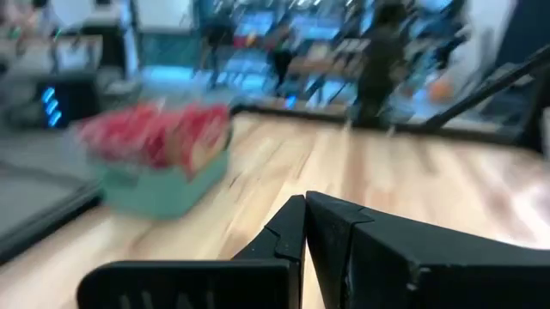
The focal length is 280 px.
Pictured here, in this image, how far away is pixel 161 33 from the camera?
12.600 feet

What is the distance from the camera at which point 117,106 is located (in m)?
3.388

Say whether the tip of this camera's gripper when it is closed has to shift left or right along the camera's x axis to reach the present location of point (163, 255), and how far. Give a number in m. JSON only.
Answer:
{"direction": "left", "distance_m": 0.141}

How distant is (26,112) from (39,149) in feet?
2.194

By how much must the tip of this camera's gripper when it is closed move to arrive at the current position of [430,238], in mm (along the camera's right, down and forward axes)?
(18, -4, -58)

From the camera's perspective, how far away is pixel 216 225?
0.373 meters

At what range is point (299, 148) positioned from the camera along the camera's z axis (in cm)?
60.7

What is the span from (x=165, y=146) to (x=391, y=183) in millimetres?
373

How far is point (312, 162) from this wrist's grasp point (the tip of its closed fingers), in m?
0.446

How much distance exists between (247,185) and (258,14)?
11.598 feet

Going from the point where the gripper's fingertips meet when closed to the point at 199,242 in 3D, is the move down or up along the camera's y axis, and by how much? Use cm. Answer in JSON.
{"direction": "down", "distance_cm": 8.5}

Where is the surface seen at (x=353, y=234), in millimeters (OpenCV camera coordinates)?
(18, 18, 64)

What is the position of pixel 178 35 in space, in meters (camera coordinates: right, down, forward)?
(-1.362, -1.684, 3.803)

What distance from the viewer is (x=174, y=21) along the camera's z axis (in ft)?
12.291

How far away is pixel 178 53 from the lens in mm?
3894

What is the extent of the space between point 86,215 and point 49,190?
1.846 metres

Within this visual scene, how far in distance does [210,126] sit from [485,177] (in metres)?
0.515

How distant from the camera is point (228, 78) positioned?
3857mm

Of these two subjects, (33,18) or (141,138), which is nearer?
(141,138)

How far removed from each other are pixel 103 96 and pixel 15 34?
932 millimetres

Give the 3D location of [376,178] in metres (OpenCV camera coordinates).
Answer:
(0.180, 0.037, 0.501)

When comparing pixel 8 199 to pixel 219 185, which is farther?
pixel 8 199

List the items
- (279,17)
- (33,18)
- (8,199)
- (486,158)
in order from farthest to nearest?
(279,17)
(33,18)
(8,199)
(486,158)

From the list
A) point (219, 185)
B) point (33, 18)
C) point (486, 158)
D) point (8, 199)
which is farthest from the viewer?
point (33, 18)

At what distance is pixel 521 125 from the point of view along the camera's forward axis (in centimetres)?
67.3

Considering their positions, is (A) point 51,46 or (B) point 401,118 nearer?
(B) point 401,118

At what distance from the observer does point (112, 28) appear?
3424 millimetres
